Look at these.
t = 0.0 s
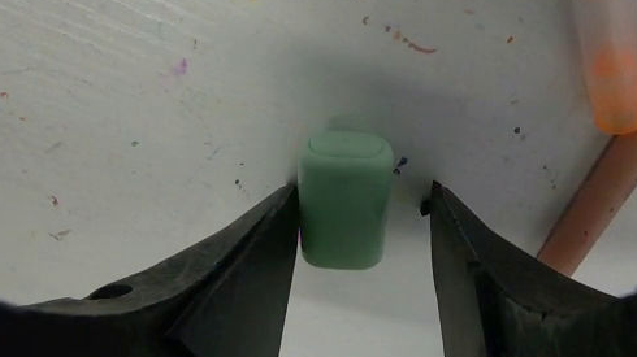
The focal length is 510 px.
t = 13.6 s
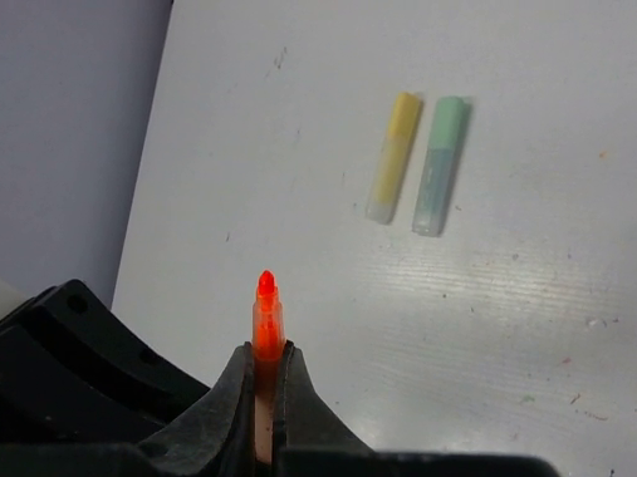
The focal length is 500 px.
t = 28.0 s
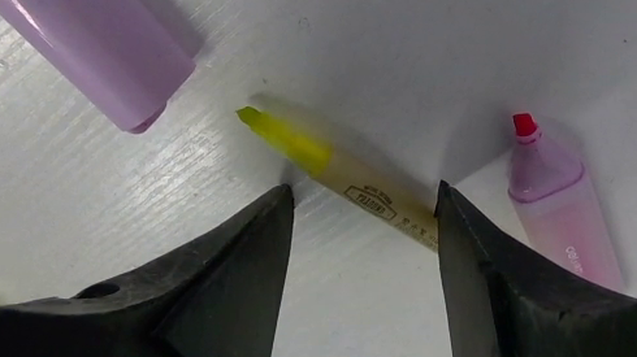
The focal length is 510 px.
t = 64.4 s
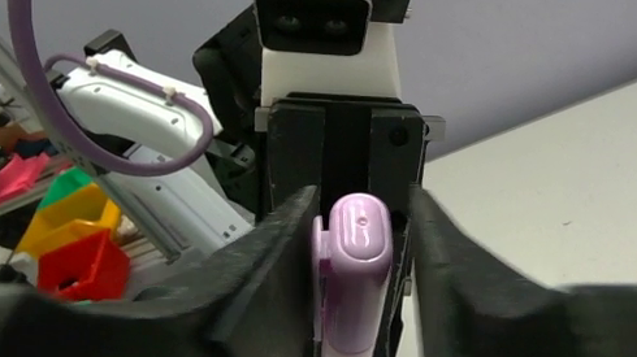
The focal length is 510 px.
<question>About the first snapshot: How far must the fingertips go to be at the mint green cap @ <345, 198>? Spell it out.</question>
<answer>two centimetres</answer>
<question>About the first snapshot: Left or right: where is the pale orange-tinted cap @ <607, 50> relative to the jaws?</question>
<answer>right</answer>
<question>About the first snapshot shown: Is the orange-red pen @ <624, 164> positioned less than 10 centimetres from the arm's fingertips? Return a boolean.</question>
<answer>true</answer>
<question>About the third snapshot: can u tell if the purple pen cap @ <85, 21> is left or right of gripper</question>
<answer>left</answer>
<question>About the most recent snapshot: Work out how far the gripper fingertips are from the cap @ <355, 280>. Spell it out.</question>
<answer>four centimetres</answer>
